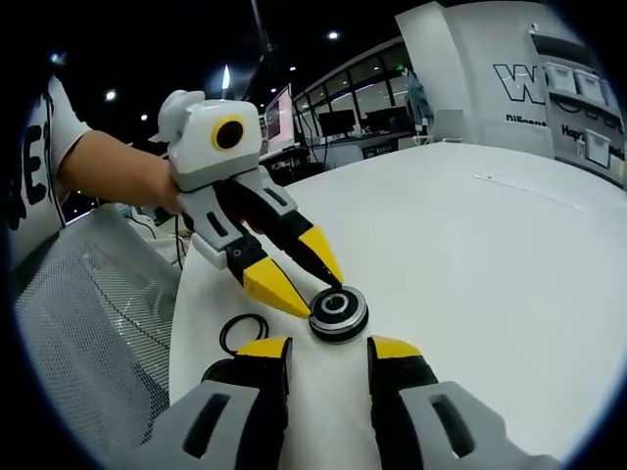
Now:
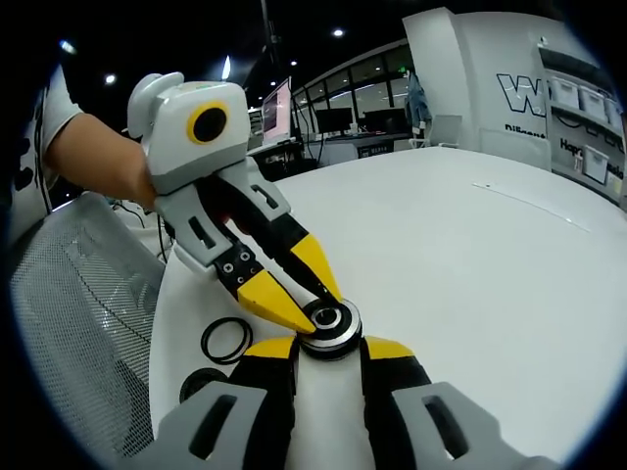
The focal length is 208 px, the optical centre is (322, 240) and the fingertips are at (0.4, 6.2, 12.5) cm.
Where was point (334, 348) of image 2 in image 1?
[341, 331]
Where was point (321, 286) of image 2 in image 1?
[325, 269]
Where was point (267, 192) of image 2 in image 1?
[278, 193]
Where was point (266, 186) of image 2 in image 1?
[277, 189]
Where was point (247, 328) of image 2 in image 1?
[263, 323]
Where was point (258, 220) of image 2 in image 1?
[270, 214]
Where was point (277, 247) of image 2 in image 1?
[287, 237]
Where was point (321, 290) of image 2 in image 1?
[325, 272]
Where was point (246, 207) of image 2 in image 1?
[260, 205]
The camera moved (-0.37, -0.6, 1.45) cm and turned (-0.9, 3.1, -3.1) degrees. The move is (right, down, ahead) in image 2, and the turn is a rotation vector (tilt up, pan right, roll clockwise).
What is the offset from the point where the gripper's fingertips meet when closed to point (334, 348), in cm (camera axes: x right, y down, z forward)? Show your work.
In image 1: (341, 331)
Lens distortion: too large to triangulate
Estimated depth ≈ 11.2 cm
Right of the camera ≈ 0.7 cm
Down from the camera ≈ 6.4 cm
Offset = (right, down, depth) - fingertips = (0.7, 6.4, 11.2) - (0.4, 6.2, 12.5) = (0.3, 0.2, -1.3) cm
Would closing now pinch that exact spot? yes
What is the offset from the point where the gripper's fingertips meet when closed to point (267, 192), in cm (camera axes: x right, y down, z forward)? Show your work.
In image 1: (278, 193)
Lens distortion: small
Corrected for the turn = (278, 193) rotated by (0.9, -3.1, 3.1) degrees = (269, 186)
Shift in y = 186 - 192 = -6 px, too small to triangulate
Estimated depth ≈ 15.0 cm
Right of the camera ≈ -4.1 cm
Down from the camera ≈ -3.6 cm
Offset = (right, down, depth) - fingertips = (-4.1, -3.6, 15.0) - (0.4, 6.2, 12.5) = (-4.5, -9.8, 2.5) cm
Would closing now pinch that exact spot? no
